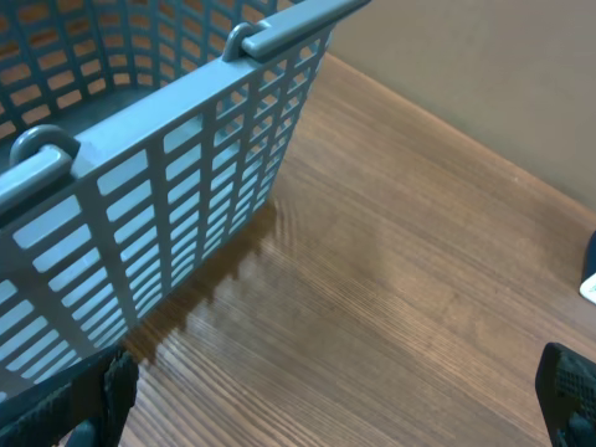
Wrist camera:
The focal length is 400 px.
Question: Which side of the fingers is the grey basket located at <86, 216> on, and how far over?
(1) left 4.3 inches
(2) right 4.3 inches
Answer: 1

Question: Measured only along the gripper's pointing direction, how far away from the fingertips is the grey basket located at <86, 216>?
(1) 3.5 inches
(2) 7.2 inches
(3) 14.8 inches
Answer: 1

